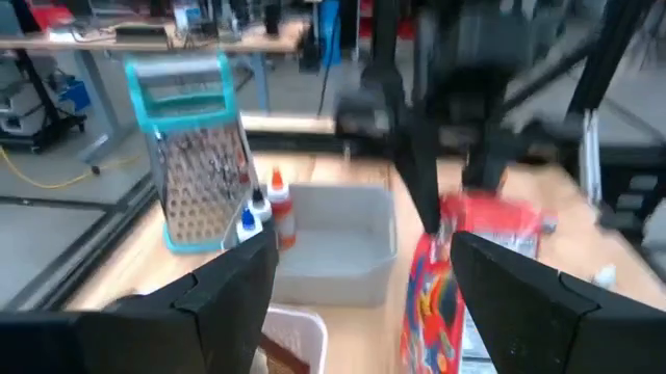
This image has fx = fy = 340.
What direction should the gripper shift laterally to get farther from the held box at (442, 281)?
left

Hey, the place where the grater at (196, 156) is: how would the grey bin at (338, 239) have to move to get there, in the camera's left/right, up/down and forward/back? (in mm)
left: 175, up: 113 and back: 78

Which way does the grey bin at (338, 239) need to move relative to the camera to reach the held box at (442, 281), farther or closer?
closer

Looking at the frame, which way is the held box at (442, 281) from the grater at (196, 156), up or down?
down

